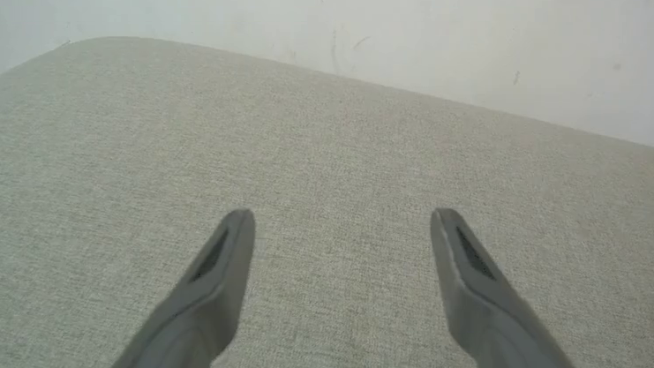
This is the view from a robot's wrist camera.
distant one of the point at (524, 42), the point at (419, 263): the point at (524, 42)
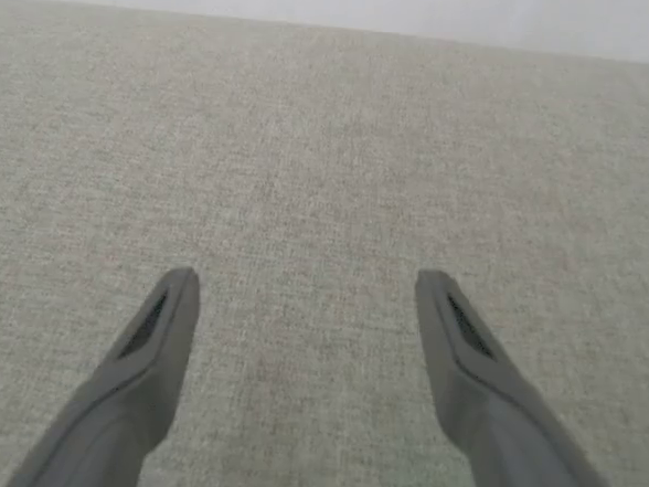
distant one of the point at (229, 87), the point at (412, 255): the point at (229, 87)
